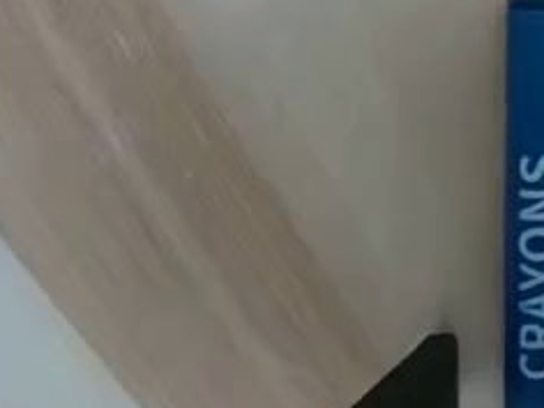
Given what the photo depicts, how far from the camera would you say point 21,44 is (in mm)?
94

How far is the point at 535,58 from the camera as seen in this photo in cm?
7.9

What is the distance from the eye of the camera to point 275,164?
9.3 cm

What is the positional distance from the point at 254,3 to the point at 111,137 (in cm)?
2.3

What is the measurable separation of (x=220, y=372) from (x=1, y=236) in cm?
3.1

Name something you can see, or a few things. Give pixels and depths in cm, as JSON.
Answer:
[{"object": "blue crayon", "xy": [538, 270], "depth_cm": 8.8}]

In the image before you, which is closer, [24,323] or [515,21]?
[515,21]

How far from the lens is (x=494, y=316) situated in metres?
0.094

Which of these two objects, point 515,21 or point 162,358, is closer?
point 515,21

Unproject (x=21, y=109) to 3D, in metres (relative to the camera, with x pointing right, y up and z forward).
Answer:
(-0.028, 0.011, 0.096)

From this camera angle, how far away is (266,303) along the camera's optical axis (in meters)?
0.099

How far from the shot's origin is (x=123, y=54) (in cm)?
9.2

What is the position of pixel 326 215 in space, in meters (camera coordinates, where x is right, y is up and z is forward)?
(0.007, -0.001, 0.094)

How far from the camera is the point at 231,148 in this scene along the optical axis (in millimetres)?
93

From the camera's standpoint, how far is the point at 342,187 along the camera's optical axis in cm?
9.2

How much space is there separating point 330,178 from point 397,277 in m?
0.015
